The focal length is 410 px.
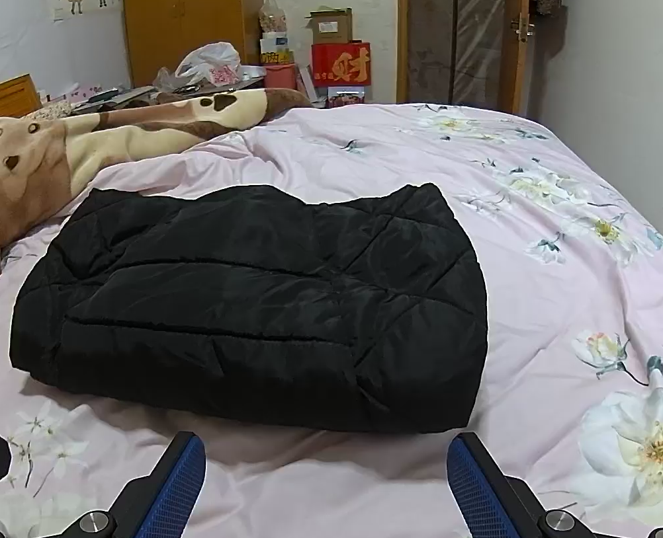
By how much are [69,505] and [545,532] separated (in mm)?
347

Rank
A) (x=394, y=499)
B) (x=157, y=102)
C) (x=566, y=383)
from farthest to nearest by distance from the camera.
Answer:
(x=157, y=102)
(x=566, y=383)
(x=394, y=499)

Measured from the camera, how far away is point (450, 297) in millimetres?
312

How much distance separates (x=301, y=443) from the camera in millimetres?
315

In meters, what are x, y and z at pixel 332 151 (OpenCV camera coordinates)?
(0.003, -0.261, 0.871)

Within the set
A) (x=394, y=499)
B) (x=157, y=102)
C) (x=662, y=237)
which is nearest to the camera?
(x=394, y=499)

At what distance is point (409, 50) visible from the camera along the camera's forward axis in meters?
2.719

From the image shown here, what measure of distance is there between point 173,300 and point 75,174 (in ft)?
2.237

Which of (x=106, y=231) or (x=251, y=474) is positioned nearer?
(x=251, y=474)

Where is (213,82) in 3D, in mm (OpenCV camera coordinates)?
(-596, -991, 1902)

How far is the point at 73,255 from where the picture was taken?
0.407 m

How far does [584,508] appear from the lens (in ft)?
0.796

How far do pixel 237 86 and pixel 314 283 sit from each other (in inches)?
76.55

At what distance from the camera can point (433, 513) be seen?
0.261 metres

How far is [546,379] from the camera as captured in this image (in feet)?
1.194

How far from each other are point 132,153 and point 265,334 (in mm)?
823

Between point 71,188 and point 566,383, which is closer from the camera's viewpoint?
point 566,383

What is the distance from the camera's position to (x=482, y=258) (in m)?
0.544

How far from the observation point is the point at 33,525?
0.707 ft

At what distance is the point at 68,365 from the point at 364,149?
782 mm

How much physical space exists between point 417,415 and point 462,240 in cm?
16.6

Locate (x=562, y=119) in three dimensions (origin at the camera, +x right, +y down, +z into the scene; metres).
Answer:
(1.398, -0.970, 2.089)

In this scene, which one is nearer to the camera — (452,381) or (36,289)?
(452,381)
